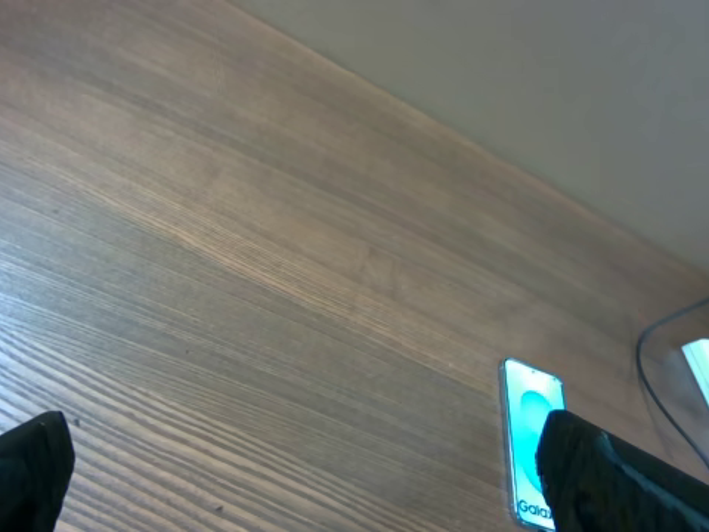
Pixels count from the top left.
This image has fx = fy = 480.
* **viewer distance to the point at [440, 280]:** 50.2 cm.
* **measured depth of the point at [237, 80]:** 52.4 cm.
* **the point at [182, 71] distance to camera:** 49.0 cm.
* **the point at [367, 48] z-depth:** 62.3 cm.
